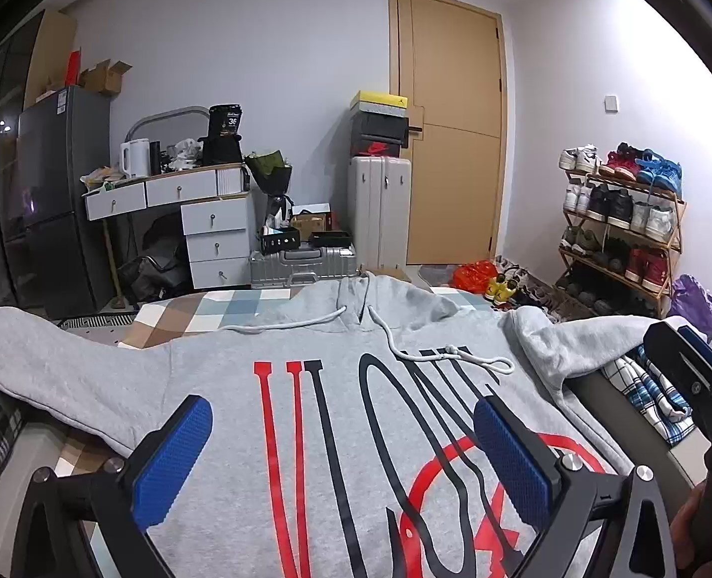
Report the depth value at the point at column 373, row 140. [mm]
The point at column 373, row 140 sits about 1404mm away.

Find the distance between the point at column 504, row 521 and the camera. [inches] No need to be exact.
About 7in.

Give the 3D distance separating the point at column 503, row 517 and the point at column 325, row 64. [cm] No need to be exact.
Looks like 201cm.

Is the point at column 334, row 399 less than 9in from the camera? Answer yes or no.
no

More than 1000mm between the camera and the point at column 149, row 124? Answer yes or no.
yes

